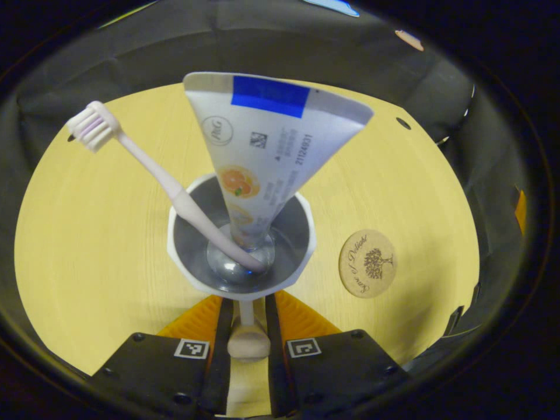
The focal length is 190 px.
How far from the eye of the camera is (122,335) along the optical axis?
10.8cm

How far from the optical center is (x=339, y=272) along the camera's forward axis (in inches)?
8.02

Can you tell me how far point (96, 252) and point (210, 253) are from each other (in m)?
0.17

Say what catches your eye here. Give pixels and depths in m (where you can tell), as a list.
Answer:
- slim pink toothbrush (156,170)
- white cup (188,270): 0.082 m
- round cork coaster (367,263): 0.214 m
- flat-crimped toothpaste (266,146)

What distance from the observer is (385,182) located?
0.28 metres

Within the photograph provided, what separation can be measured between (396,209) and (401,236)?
0.05 meters

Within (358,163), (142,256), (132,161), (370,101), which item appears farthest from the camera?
(370,101)

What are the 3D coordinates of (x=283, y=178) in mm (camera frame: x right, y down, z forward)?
(1, -12, 64)

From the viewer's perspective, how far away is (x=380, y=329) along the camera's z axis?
7.35 inches

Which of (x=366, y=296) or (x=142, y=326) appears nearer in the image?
(x=142, y=326)

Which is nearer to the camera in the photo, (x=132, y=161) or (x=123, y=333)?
(x=123, y=333)

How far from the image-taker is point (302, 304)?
0.376ft

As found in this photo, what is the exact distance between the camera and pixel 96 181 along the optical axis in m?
0.18

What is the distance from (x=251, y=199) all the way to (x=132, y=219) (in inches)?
7.60

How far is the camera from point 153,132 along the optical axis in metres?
0.23

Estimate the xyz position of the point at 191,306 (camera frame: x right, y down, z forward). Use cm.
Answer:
(-8.9, 11.6, 15.4)

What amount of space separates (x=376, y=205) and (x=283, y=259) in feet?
0.64

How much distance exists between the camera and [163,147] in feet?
0.74
